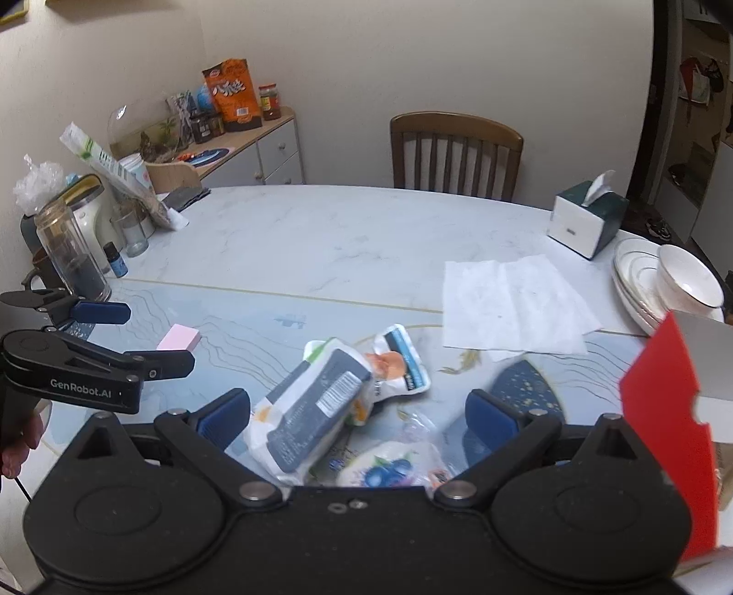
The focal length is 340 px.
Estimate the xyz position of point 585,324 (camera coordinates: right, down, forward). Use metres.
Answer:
(0.270, 0.014, 0.343)

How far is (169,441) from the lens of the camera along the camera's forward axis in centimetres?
6.7

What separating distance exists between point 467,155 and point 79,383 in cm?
122.4

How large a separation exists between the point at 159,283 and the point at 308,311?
0.843ft

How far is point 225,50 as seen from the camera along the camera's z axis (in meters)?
0.944

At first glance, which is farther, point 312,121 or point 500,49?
point 312,121

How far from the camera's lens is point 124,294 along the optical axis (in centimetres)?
44.4

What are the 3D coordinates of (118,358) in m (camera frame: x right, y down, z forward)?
(-0.131, 0.025, 0.152)

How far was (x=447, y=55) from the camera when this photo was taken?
85.2 cm

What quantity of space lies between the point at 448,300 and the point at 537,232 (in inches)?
9.37

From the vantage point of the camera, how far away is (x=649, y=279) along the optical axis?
342mm

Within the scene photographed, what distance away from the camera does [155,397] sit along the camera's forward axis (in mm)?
311

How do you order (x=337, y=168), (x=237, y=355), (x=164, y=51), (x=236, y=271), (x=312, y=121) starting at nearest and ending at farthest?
(x=237, y=355) < (x=236, y=271) < (x=164, y=51) < (x=312, y=121) < (x=337, y=168)

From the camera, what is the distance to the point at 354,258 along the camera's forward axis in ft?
1.495

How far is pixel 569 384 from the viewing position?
292 mm

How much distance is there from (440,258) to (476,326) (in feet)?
0.418

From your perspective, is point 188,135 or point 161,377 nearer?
point 161,377

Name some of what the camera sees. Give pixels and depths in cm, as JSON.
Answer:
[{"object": "pouch", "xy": [311, 411], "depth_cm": 23.0}]
